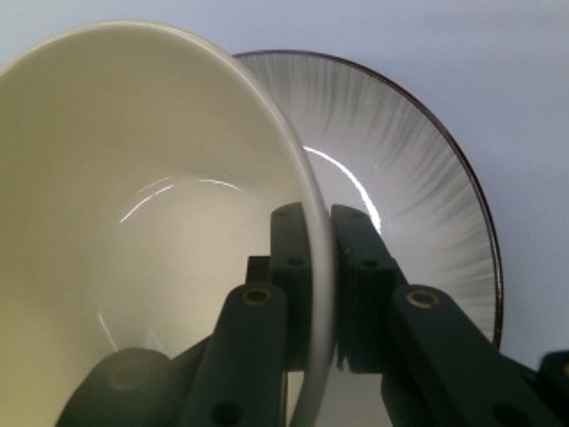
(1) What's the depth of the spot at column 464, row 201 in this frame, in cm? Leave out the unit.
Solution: 12.4
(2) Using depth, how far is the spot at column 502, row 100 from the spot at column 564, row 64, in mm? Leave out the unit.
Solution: 27
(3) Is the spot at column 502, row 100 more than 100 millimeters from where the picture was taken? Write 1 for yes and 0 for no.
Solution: 1
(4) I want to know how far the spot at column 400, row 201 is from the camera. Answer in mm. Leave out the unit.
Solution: 145
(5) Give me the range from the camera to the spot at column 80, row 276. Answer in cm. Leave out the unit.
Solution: 13.9
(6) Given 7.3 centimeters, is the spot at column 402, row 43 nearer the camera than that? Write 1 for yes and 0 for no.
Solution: 0
